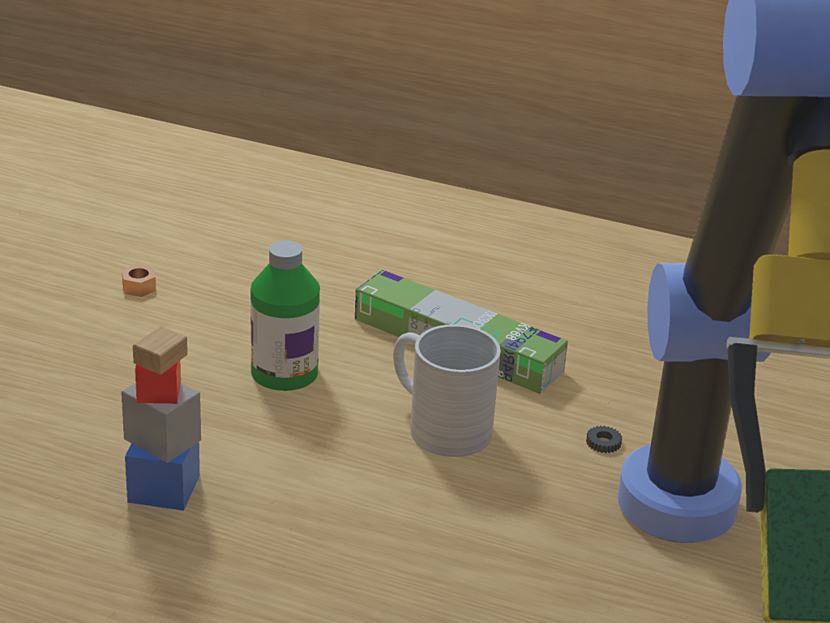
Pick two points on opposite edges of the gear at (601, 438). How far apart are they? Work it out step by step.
Physical span ≈ 3.1 cm
Opposite edges: (586, 437), (621, 441)
Apparent span = √((621 - 586)² + (441 - 437)²) = 35 px
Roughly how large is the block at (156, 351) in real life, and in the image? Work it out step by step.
Physical span ≈ 4.1 cm
Opposite edges: (138, 365), (181, 335)
Apparent span = √((181 - 138)² + (365 - 335)²) = 52 px
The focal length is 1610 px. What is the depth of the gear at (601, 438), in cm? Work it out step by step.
Depth = focal length × physical span / apparent span = 1610 × 3.1 / 35 = 142.6 cm
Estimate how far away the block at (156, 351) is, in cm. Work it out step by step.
Depth = focal length × physical span / apparent span = 1610 × 4.1 / 52 = 126.9 cm
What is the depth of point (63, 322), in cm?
157.9
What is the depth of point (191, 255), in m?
1.70
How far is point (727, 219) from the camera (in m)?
1.16
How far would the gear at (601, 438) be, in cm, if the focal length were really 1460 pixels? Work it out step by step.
Depth = focal length × physical span / apparent span = 1460 × 3.1 / 35 = 129.3 cm
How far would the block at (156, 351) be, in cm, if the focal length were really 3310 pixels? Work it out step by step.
Depth = focal length × physical span / apparent span = 3310 × 4.1 / 52 = 261.0 cm
